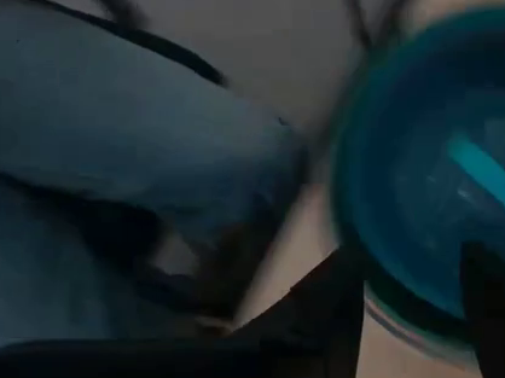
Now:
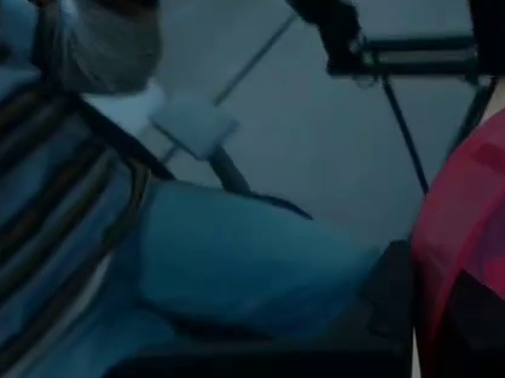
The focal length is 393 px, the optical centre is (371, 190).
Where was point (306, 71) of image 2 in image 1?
out of view
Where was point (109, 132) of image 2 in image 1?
out of view
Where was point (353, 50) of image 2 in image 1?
out of view
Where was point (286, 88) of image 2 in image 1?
out of view
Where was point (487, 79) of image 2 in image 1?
out of view
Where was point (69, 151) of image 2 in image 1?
out of view
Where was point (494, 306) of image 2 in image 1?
on the gripper
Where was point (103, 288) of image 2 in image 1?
out of view
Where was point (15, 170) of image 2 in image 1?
out of view
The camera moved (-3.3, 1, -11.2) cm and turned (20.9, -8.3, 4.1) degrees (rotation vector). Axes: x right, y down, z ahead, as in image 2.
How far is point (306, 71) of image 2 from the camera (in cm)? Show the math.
In image 1: out of view, so can't triangulate
Depth ≈ 208.2 cm
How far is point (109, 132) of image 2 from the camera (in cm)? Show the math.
In image 1: out of view, so can't triangulate
Depth ≈ 71.4 cm
